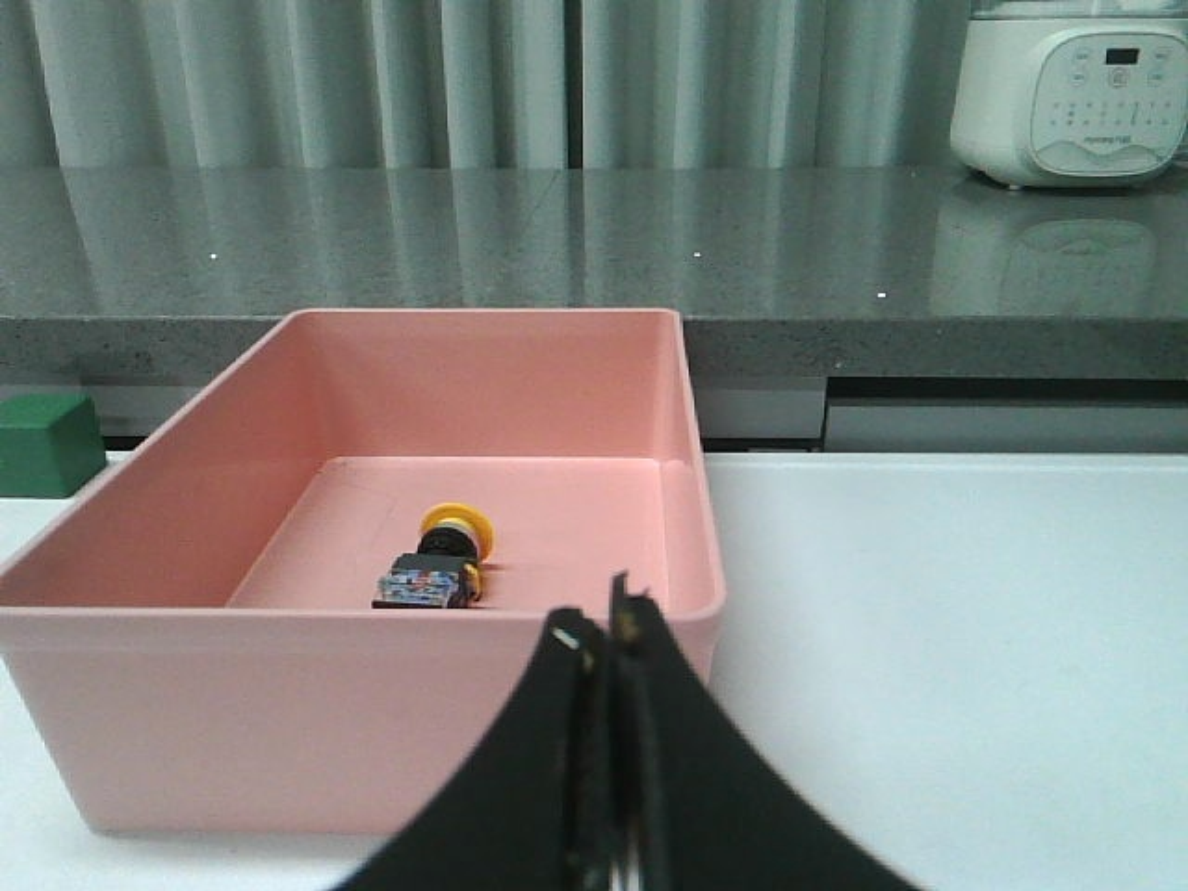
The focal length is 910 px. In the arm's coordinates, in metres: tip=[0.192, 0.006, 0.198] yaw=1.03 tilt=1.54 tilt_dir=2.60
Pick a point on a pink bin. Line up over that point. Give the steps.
Pink bin: pixel (132, 685)
Going straight down, the gripper lands: below the image
Offset right in the image ≈ -0.154 m
Offset up in the image ≈ 0.146 m
Image right, in the arm's axes = (cos(yaw), sin(yaw)) = (cos(1.03), sin(1.03)) = (0.515, 0.857)
Image up, in the arm's axes = (-sin(yaw), cos(yaw)) = (-0.857, 0.515)
Move = offset right × image right + offset up × image up = -0.154 × (0.515, 0.857) + 0.146 × (-0.857, 0.515) = (-0.204, -0.057) m
Goal = tip + move = (0.192, 0.006) + (-0.204, -0.057) = (-0.012, -0.051) m
Length of the move = √((-0.204)² + (-0.057)²) = 0.212 m
Lined up before the move (within 0.02 m)? 0.212 ≥ 0.02, so no
